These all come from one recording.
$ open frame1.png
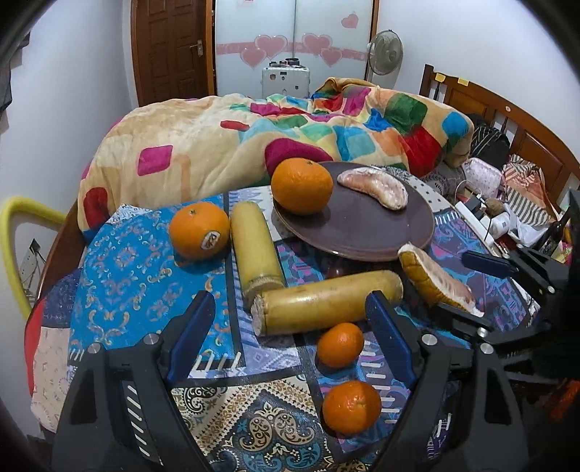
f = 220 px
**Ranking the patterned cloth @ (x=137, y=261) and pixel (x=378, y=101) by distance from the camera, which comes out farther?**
Pixel (x=378, y=101) is the more distant one.

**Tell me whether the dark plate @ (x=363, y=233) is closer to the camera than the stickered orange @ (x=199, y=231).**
no

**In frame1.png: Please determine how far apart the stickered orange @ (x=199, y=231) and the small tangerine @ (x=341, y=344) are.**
Just about 14.7 centimetres.

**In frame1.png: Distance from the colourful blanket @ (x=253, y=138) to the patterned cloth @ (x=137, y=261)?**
About 34.4 centimetres apart.

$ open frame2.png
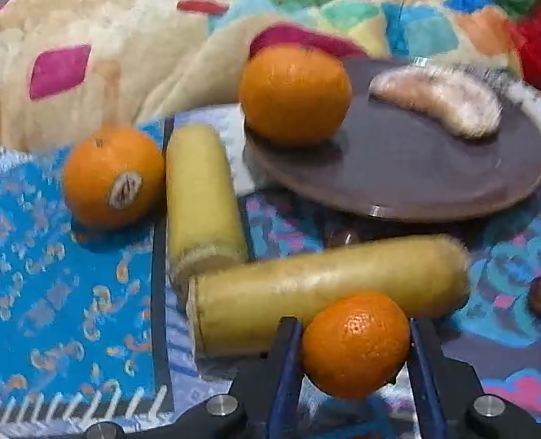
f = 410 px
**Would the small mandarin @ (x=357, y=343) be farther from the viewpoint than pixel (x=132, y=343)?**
no

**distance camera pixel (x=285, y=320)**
I'd say 11.5 centimetres.

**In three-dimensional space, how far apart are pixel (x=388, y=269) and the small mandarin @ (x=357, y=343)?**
It comes to 4.8 centimetres.

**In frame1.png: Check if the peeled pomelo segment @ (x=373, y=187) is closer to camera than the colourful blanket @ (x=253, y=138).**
yes

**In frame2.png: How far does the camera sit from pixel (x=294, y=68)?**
Roughly 21.7 centimetres from the viewpoint.

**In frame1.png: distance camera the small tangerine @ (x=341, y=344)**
12.6 centimetres, roughly.

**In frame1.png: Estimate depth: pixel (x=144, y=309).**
That's 16.5 centimetres.

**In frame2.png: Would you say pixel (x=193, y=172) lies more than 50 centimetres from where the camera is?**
no

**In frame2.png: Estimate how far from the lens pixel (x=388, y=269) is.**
Looks like 14.3 centimetres.

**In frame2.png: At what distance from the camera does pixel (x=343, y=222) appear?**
It's 21.0 centimetres away.

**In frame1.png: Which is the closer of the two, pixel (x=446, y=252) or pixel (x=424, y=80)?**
Pixel (x=446, y=252) is nearer.

